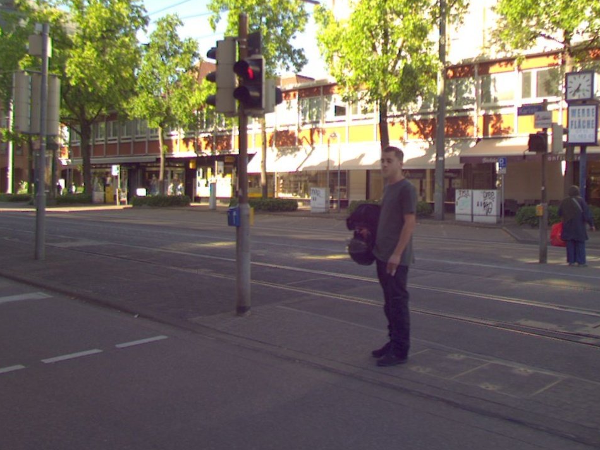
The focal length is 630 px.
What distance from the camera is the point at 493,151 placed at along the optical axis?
28969mm

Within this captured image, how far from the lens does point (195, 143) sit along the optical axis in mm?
49242

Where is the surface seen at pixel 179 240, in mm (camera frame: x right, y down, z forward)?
(-3084, 362, 16625)

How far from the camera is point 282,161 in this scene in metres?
41.7

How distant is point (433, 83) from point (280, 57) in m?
12.8

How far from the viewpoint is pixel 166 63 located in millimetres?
45748

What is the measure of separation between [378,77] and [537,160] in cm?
961

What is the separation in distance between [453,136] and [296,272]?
2424cm

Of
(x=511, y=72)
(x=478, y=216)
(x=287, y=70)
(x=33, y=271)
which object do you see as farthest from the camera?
(x=287, y=70)

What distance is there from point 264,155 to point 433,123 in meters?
10.4

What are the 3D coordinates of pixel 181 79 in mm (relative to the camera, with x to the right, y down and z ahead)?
(-8036, -9669, 43250)

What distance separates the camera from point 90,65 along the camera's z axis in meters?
45.0

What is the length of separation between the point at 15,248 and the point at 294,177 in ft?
102

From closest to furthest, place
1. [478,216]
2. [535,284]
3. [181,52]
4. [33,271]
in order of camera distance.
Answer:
1. [535,284]
2. [33,271]
3. [478,216]
4. [181,52]

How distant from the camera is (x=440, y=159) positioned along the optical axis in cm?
2865

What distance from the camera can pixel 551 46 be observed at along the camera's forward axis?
92.7 feet

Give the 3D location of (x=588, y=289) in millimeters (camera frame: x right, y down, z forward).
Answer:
(4128, 903, 8821)

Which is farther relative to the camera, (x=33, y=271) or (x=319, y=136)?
(x=319, y=136)

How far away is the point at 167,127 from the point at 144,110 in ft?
15.7

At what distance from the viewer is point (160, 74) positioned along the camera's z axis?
4320 cm

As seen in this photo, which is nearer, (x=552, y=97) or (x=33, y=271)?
(x=33, y=271)

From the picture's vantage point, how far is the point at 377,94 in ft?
90.8
